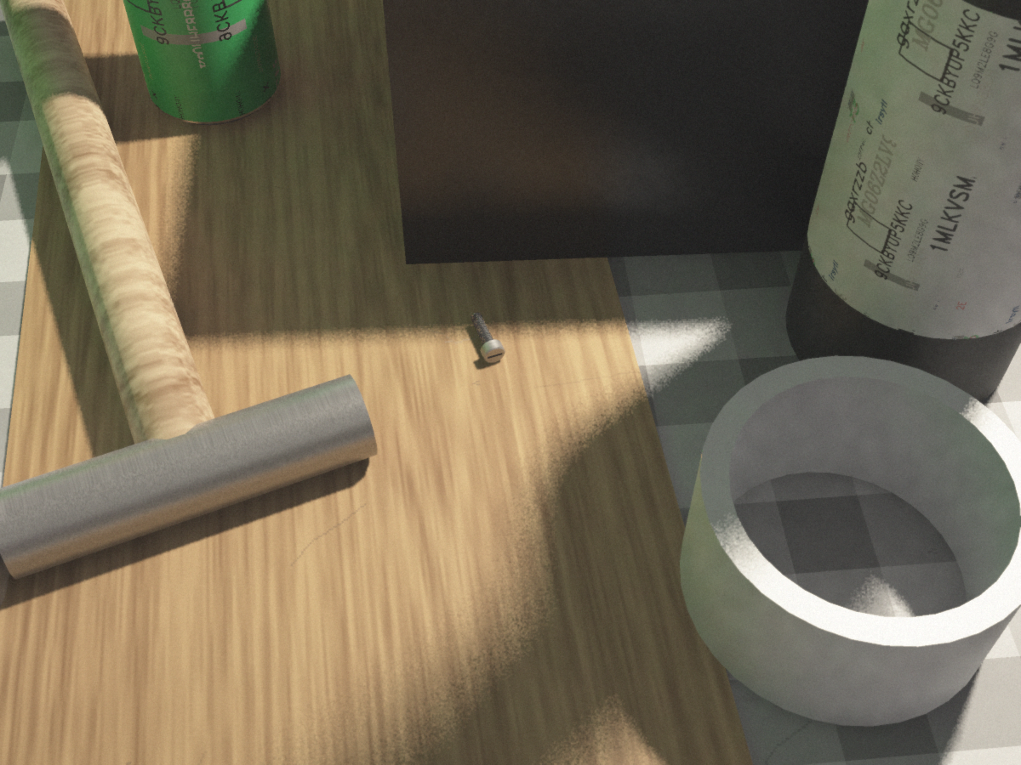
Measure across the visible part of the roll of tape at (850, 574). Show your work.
True size ~ 10.2 cm
Endpoints: (850, 356), (850, 725)
Apparent size = 725 - 356 = 369 px
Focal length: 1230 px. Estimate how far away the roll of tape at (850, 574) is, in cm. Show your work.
Distance = focal length * true size / apparent size = 1230 * 10.2 / 369 = 34.0 cm
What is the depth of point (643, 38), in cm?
37.2
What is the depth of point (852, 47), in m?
0.38
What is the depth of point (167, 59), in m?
0.46
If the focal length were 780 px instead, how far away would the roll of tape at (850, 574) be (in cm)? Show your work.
Distance = focal length * true size / apparent size = 780 * 10.2 / 369 = 21.6 cm
